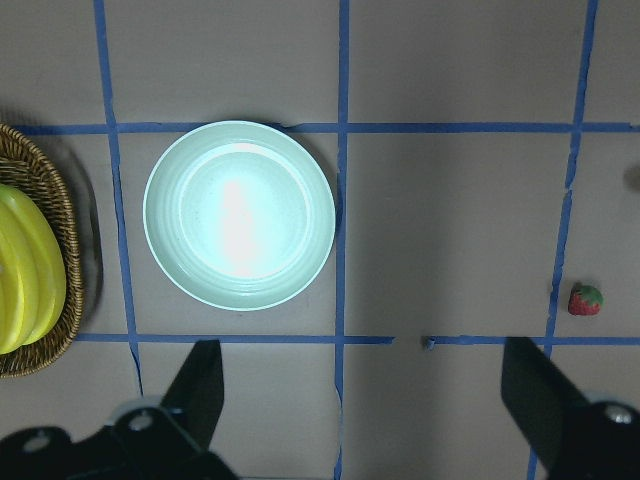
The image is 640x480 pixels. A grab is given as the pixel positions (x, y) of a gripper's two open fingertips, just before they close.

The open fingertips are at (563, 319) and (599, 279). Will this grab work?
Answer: Yes

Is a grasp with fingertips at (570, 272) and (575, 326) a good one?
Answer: Yes

